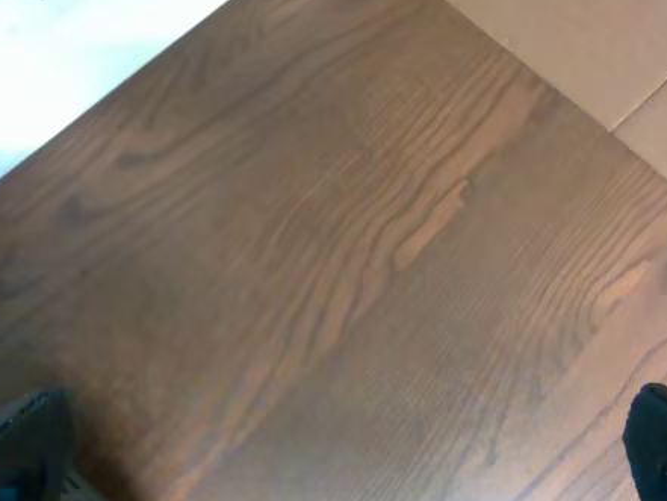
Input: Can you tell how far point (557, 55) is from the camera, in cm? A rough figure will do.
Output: 51 cm.
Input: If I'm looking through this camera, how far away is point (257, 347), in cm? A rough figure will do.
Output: 46 cm.
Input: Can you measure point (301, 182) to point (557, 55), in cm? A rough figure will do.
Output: 30 cm.
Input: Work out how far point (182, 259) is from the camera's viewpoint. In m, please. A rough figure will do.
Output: 0.49 m.
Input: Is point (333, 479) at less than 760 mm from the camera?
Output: Yes.
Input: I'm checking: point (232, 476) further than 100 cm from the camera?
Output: No.
